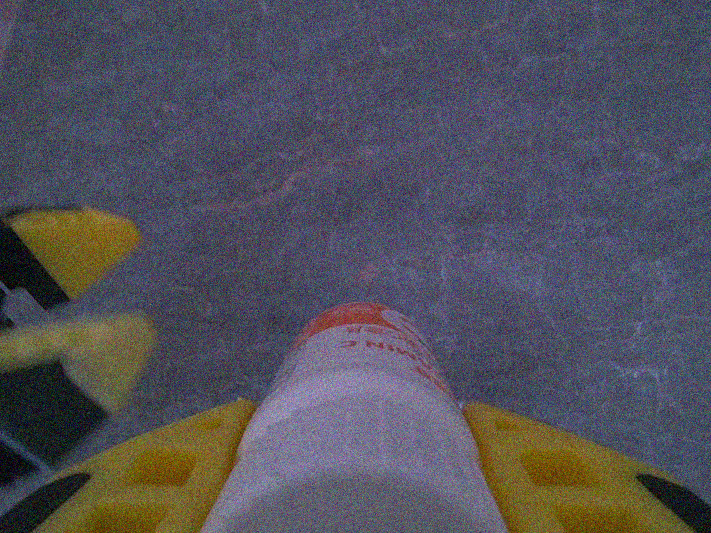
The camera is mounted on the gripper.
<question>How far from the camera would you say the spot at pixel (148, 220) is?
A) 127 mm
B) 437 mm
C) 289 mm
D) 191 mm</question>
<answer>B</answer>
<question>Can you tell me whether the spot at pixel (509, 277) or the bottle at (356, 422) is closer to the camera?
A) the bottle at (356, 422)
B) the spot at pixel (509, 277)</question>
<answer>A</answer>
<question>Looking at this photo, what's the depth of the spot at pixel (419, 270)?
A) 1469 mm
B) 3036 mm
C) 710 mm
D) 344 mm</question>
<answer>D</answer>
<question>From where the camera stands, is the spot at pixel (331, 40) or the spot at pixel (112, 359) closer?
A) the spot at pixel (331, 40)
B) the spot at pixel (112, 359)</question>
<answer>B</answer>
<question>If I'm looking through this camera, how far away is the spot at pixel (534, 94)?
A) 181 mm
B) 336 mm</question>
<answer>B</answer>
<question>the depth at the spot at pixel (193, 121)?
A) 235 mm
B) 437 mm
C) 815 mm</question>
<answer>B</answer>
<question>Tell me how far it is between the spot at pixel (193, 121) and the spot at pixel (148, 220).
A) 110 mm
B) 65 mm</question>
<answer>A</answer>
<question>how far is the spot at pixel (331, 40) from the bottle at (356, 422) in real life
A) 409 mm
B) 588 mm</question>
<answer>A</answer>
